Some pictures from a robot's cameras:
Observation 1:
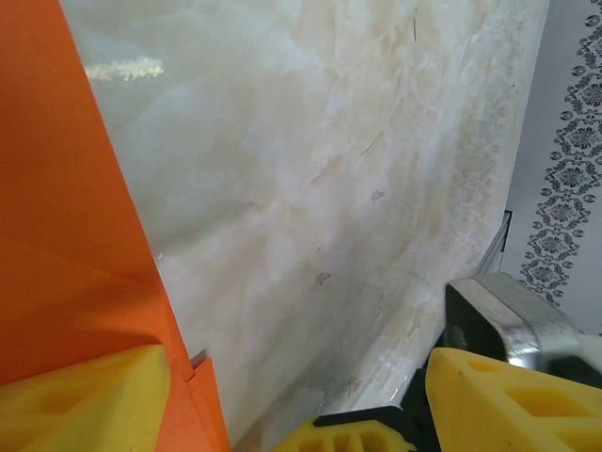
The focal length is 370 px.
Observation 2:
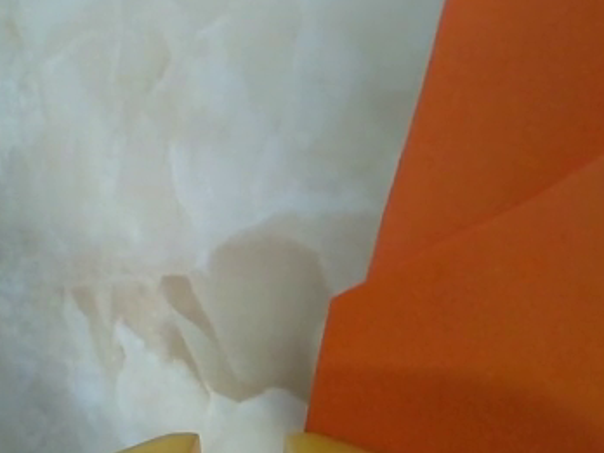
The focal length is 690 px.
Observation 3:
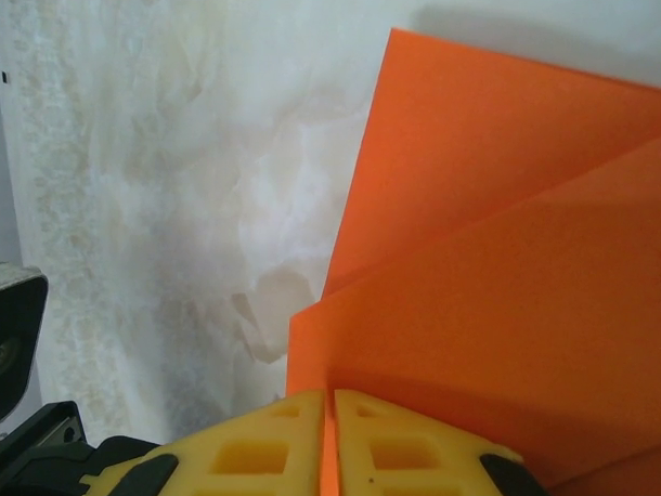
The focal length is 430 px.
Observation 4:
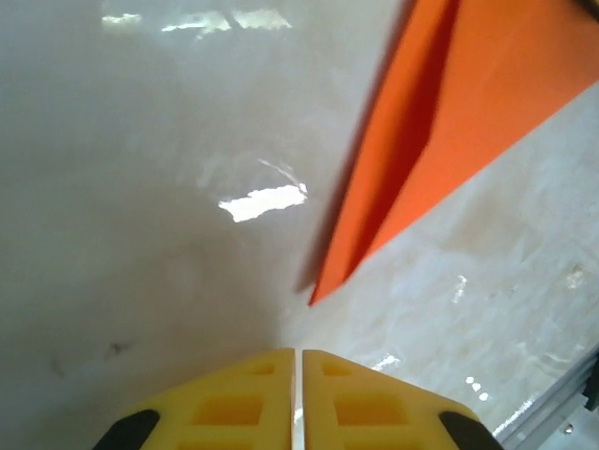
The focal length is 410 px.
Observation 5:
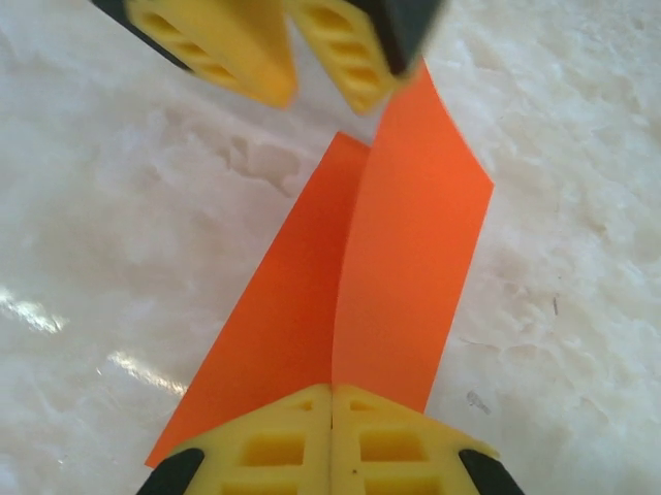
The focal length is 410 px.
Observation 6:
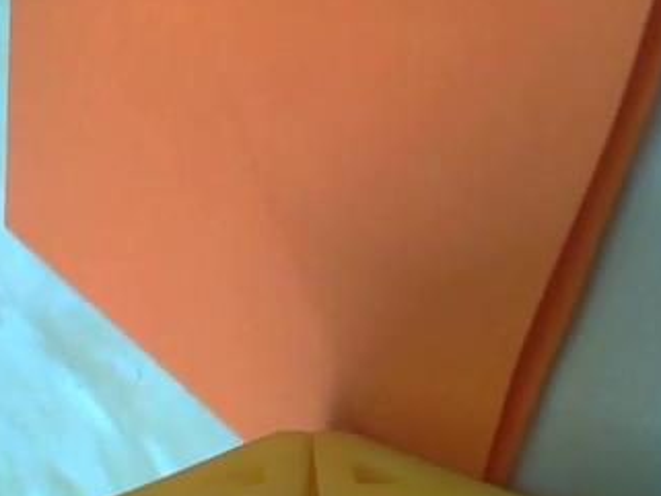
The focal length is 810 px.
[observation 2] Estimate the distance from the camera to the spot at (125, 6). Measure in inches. 4.2
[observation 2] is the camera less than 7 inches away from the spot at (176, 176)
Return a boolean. True
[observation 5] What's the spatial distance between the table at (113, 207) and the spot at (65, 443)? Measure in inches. 3.9
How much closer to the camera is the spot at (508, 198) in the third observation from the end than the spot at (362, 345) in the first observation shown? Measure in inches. 3.3
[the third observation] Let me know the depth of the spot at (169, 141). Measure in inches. 6.0
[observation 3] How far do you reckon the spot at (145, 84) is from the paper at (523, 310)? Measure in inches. 6.3
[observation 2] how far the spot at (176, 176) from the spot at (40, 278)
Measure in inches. 2.5
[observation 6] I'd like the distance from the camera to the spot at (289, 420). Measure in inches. 3.8
